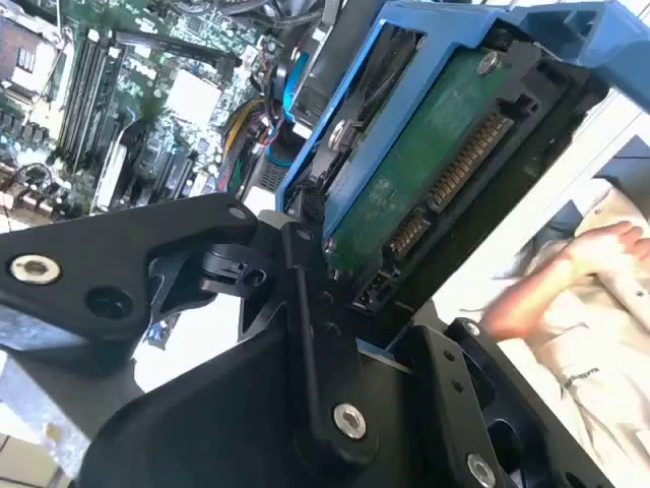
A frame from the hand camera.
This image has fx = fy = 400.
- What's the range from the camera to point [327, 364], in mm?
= 73
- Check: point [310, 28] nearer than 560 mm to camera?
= yes
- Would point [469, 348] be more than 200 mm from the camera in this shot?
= no
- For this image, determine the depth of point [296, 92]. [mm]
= 313
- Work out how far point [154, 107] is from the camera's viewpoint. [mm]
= 420
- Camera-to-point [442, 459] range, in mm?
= 69
